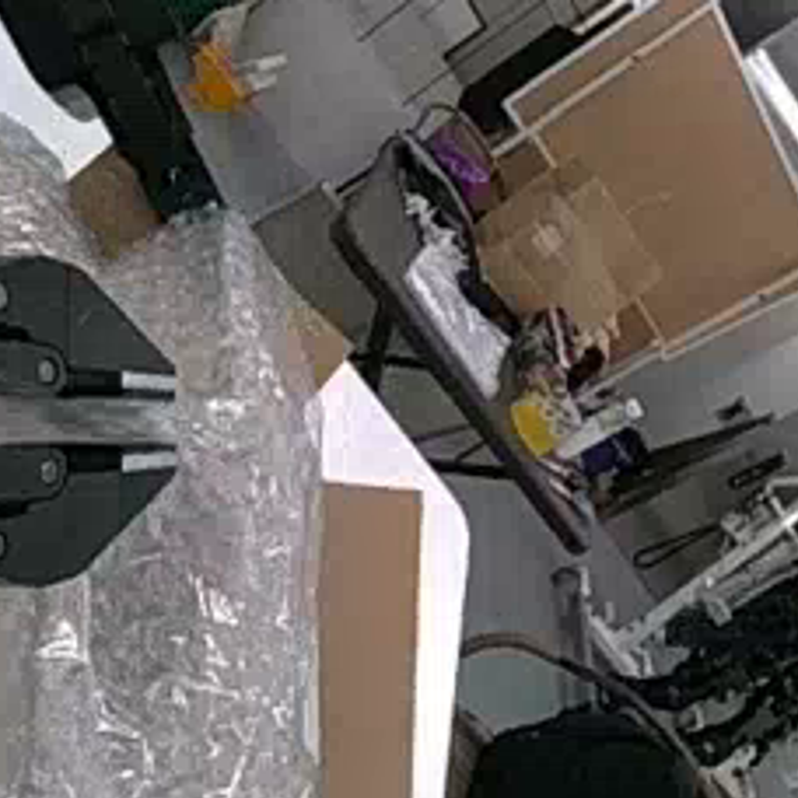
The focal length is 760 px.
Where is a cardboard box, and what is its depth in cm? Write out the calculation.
Position in the image: (565, 257)
Endpoints: (515, 194), (609, 315)
Size in pixels = sqrt((609 - 515)^2 + (315 - 194)^2) = 153 px
Real size ≈ 36.3 cm
Depth = focal length * real size / size in pixels = 760 * 36.3 / 153 = 180.3 cm
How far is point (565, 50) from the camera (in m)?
3.013
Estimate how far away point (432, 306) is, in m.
1.269
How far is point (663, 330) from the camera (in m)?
3.821
